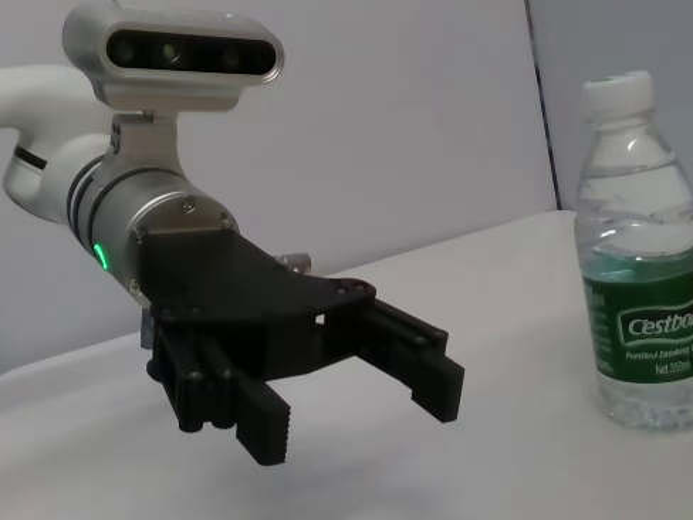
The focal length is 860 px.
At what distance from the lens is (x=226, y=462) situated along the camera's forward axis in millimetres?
511

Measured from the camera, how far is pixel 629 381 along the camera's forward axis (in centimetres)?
43.6

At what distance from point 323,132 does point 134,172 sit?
47.1cm

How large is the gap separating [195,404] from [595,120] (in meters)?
0.250

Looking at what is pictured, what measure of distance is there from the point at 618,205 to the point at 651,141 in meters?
0.034

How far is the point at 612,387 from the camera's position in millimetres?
449

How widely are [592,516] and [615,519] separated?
0.033 ft

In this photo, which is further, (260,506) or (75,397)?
(75,397)

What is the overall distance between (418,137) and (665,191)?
480 millimetres

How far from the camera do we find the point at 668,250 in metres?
0.413

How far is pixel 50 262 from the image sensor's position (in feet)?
2.600

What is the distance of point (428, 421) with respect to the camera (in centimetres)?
50.6

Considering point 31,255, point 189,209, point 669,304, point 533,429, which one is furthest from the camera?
point 31,255

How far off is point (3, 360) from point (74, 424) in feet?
0.708

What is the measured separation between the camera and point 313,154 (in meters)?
0.848

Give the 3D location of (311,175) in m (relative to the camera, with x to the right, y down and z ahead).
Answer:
(-0.035, -0.084, 0.853)

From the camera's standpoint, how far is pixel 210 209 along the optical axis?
37.6 cm

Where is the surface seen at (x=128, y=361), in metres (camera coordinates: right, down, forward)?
(-0.185, 0.086, 0.733)

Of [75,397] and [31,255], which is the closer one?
[75,397]

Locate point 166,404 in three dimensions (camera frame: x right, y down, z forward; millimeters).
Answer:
(-129, 103, 620)

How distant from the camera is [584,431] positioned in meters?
0.459

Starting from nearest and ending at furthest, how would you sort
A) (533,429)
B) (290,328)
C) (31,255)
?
1. (290,328)
2. (533,429)
3. (31,255)
